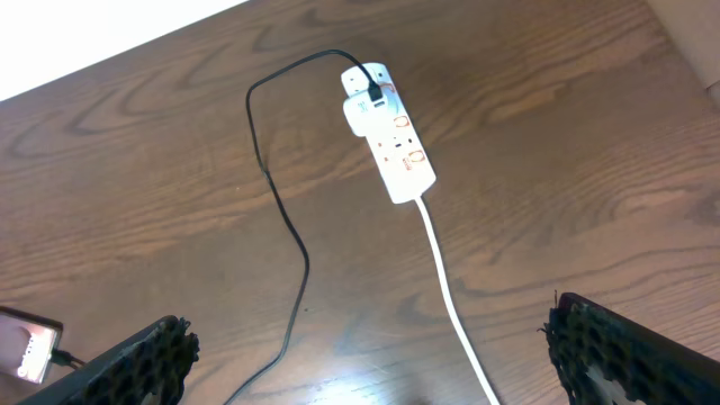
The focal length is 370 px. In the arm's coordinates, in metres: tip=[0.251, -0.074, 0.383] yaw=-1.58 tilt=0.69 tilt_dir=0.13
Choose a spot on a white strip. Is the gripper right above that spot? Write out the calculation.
White strip: at (419, 200)
Going straight down, the gripper lands at: (392, 303)
Offset right in the picture: about 0.039 m
Offset up in the picture: about 0.133 m
Picture right, in the arm's axes = (cos(yaw), sin(yaw)) = (cos(-1.58), sin(-1.58)) = (-0.009, -1.000)
Picture up, in the arm's axes = (-sin(yaw), cos(yaw)) = (1.000, -0.009)
Move = offset right * picture right + offset up * picture up = 0.039 * (-0.009, -1.000) + 0.133 * (1.000, -0.009) = (0.133, -0.040) m
New position = tip + move = (0.251, -0.074) + (0.133, -0.040) = (0.384, -0.114) m
Distance to move = sqrt(0.133^2 + (-0.040)^2) = 0.139 m
Lined up (within 0.02 m)? 0.139 >= 0.02, so no
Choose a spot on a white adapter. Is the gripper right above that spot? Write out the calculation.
White adapter: at (378, 118)
Going straight down, the gripper lands at: (392, 303)
Offset right in the picture: about -0.011 m
Offset up in the picture: about 0.232 m
Picture right, in the arm's axes = (cos(yaw), sin(yaw)) = (cos(-1.58), sin(-1.58)) = (-0.009, -1.000)
Picture up, in the arm's axes = (-sin(yaw), cos(yaw)) = (1.000, -0.009)
Move = offset right * picture right + offset up * picture up = -0.011 * (-0.009, -1.000) + 0.232 * (1.000, -0.009) = (0.232, 0.009) m
New position = tip + move = (0.251, -0.074) + (0.232, 0.009) = (0.483, -0.065) m
Distance to move = sqrt(0.232^2 + 0.009^2) = 0.232 m
Lined up (within 0.02 m)? 0.232 >= 0.02, so no
